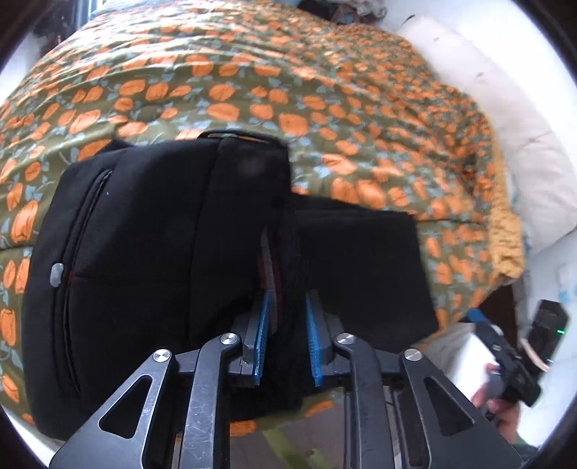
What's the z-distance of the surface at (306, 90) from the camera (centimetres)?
34.5 cm.
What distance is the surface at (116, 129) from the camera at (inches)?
That's 7.2 in.
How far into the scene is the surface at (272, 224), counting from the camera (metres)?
Roughly 0.122 m from the viewpoint.
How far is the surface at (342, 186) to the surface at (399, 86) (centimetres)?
~72.4 cm
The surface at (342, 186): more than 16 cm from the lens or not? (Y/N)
Y
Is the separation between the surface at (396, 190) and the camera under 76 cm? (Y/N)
Y
